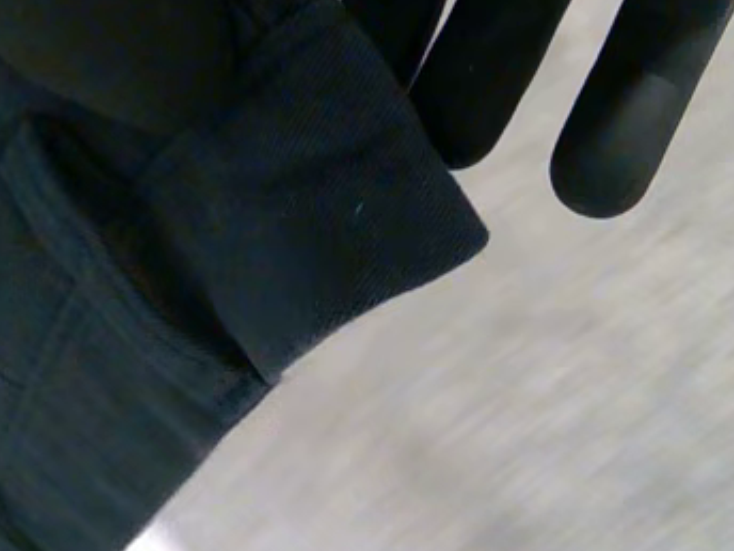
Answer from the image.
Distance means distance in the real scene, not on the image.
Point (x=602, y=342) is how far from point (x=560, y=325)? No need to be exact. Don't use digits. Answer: Three centimetres
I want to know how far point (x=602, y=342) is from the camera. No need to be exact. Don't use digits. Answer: Fifty-three centimetres
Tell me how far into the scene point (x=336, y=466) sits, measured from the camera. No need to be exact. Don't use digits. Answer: Fifty-four centimetres
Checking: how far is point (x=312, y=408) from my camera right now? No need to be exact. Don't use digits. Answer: Fifty-five centimetres
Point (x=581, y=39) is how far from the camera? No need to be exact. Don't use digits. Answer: Fifty-three centimetres
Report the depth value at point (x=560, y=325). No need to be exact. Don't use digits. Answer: Fifty-three centimetres
